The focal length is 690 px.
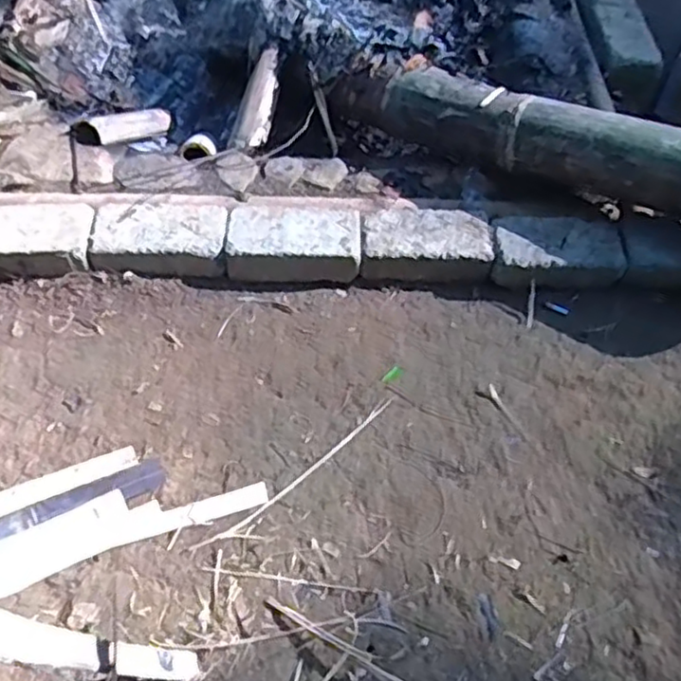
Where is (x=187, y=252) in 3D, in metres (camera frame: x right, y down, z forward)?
(-0.235, -0.134, 1.051)

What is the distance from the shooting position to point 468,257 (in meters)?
1.06

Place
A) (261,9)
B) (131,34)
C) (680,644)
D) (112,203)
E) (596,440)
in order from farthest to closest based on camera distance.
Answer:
(131,34)
(261,9)
(112,203)
(596,440)
(680,644)

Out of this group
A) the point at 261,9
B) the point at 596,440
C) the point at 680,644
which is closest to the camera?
the point at 680,644

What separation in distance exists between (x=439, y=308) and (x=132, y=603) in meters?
0.61

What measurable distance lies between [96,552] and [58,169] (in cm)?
65.8

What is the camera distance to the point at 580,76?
1.33m

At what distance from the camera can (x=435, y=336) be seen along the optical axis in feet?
3.48

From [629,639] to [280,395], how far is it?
0.54 meters

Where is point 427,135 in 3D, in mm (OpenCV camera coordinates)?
(148, -350, 1171)

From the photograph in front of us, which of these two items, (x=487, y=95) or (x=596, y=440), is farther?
(x=487, y=95)

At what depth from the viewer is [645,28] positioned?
4.576 feet

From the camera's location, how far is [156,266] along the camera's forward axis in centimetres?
106.0

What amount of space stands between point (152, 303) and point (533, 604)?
0.69m

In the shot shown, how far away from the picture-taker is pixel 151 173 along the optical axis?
117.2 cm

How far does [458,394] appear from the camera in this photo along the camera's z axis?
39.19 inches

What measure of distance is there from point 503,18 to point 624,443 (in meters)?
1.01

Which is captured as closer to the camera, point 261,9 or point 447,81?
point 447,81

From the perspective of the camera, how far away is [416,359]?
1.03 m

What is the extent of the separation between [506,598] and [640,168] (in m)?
0.64

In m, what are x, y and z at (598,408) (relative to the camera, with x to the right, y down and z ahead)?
(0.369, 0.097, 0.984)

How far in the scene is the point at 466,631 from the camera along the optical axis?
2.627 ft

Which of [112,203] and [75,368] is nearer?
[75,368]
